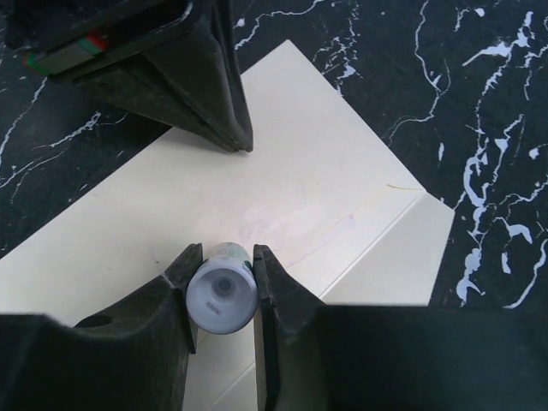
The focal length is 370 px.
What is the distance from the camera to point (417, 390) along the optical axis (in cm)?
3.0

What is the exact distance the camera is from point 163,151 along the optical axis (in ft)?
0.578

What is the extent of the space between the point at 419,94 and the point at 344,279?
0.113 m

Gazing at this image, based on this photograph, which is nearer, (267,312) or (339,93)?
(267,312)

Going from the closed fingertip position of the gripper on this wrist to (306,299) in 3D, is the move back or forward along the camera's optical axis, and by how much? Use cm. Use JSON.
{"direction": "back", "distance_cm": 5.9}

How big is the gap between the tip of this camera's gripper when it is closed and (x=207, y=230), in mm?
31

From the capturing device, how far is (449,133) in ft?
0.704

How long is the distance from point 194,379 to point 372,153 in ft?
0.467

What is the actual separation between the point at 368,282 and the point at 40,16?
0.172 m

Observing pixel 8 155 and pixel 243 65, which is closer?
pixel 8 155

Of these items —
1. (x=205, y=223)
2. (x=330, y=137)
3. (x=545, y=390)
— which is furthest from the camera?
(x=330, y=137)

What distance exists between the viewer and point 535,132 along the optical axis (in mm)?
228

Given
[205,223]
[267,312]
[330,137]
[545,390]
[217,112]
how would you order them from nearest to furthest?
1. [545,390]
2. [267,312]
3. [217,112]
4. [205,223]
5. [330,137]

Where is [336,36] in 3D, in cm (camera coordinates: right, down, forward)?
(3.4, -9.4, 20.8)

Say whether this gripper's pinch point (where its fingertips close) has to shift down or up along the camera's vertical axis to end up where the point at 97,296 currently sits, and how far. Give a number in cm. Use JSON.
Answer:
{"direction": "down", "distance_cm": 2.2}

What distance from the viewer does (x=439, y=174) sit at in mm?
209

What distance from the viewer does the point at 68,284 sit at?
6.19 inches

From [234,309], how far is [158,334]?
4.0cm

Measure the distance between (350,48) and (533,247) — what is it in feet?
0.493

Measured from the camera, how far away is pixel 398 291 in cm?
19.2

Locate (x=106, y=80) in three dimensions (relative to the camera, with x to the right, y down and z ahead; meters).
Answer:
(-0.056, -0.042, 0.120)

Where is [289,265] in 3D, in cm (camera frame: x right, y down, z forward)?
(0.7, 2.9, 18.1)

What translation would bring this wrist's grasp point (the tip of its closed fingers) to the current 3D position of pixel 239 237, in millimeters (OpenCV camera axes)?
(2, -4, 30)

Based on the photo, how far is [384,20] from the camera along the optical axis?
217 mm

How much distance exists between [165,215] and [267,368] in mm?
115

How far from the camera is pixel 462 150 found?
21.5 cm
